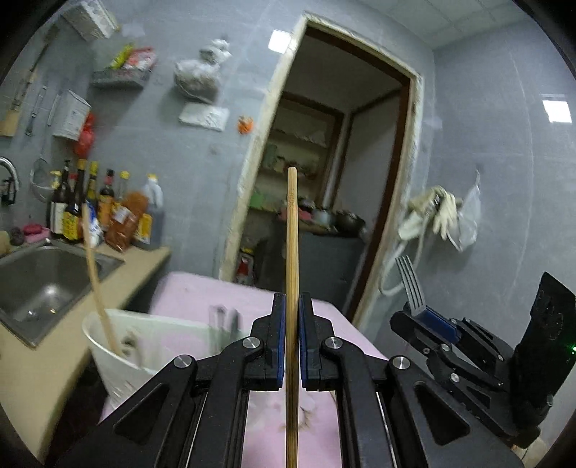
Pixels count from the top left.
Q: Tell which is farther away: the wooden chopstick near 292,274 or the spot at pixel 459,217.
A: spot at pixel 459,217
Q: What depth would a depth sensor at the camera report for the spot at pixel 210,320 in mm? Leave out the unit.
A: 404
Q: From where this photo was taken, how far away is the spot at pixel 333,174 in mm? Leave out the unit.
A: 2062
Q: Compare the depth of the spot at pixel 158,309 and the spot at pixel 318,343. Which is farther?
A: spot at pixel 158,309
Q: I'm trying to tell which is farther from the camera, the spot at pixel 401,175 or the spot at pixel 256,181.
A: spot at pixel 256,181
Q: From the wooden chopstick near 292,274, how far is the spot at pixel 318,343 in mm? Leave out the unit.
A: 53
